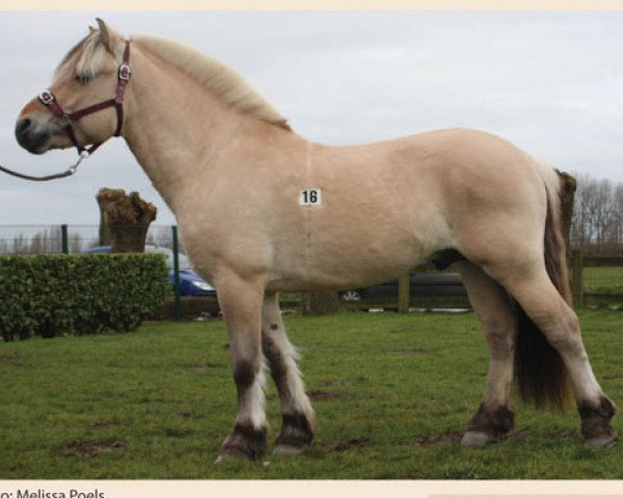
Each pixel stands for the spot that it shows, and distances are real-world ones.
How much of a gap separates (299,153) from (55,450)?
8.69 ft

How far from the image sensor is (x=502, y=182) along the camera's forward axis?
5.35 metres

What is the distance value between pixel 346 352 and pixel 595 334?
3.79 m

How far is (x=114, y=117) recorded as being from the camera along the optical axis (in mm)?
5566

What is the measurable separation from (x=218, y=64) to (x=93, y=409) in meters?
3.46

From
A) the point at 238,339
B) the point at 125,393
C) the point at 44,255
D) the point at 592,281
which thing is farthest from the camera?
the point at 592,281

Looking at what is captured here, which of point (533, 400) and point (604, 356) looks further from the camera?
point (604, 356)

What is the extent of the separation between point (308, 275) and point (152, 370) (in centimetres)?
508

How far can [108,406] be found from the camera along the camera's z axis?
7.66m

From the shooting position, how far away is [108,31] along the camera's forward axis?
548 cm

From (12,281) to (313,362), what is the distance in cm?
599

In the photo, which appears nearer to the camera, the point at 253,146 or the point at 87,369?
the point at 253,146

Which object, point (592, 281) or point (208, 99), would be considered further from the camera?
point (592, 281)

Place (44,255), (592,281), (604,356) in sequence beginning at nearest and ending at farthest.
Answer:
(604,356)
(44,255)
(592,281)

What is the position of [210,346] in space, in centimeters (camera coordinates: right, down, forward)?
(-147, 141, 1237)

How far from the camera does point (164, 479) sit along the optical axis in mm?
4918

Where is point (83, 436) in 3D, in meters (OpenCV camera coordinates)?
(-1.70, 1.39, 6.32)

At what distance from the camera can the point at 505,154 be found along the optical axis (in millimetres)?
5457

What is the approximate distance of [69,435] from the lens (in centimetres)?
638

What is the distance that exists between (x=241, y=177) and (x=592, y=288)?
45.4 ft

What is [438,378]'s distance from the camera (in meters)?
8.81

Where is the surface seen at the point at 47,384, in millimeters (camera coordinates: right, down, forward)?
(-2824, 1448, 9078)

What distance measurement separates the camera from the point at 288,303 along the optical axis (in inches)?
773
